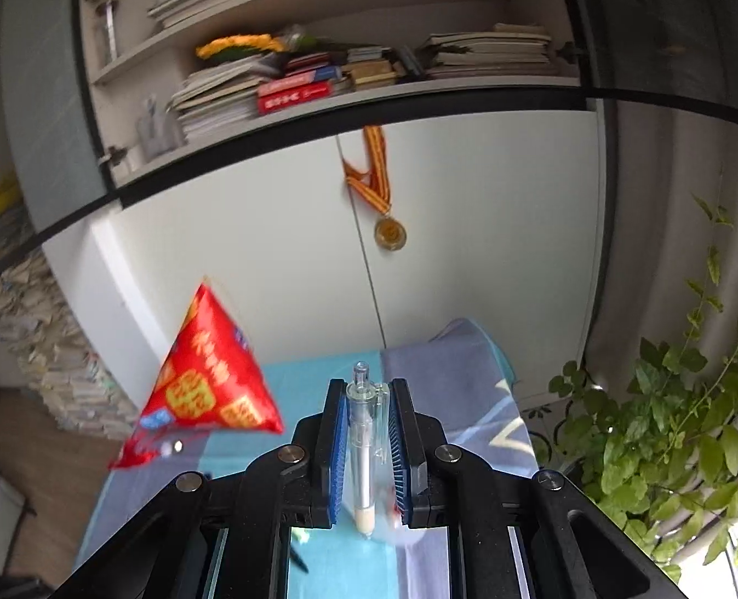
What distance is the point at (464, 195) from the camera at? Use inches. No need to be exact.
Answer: 23 in
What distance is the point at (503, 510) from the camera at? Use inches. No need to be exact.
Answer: 2 in
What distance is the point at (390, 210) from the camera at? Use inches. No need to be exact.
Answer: 23 in
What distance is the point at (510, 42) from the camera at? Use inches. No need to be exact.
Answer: 20 in
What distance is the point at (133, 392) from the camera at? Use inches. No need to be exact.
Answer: 30 in
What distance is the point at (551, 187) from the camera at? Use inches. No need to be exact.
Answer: 22 in
